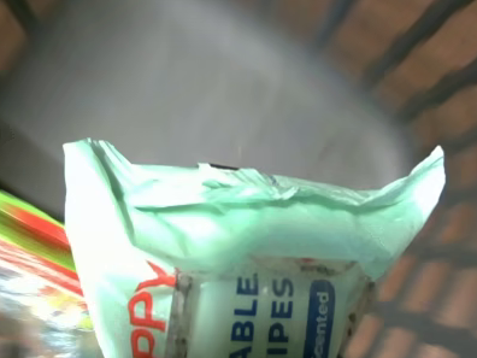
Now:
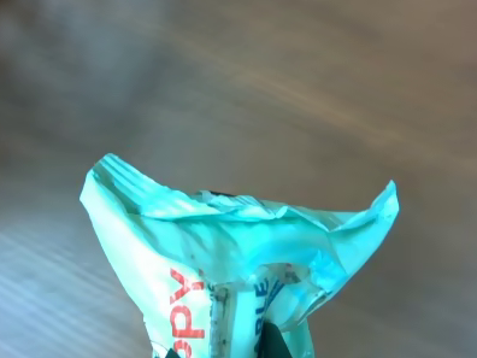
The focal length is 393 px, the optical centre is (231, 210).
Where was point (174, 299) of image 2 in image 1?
moved
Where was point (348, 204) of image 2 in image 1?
out of view
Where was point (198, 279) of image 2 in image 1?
moved
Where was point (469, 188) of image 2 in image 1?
out of view
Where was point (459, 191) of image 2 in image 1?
out of view
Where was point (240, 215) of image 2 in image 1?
moved
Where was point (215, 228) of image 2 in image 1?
moved
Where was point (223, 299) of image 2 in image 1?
moved
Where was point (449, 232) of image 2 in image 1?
out of view
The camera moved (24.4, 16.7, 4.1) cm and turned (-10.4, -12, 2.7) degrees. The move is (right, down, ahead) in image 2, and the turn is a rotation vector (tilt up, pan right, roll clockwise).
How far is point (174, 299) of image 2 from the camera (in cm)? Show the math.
Same point in image 1: it moved, so can't triangulate
Depth ≈ 8.7 cm
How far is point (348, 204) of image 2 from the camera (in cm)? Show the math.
Same point in image 1: out of view, so can't triangulate
Depth ≈ 21.1 cm
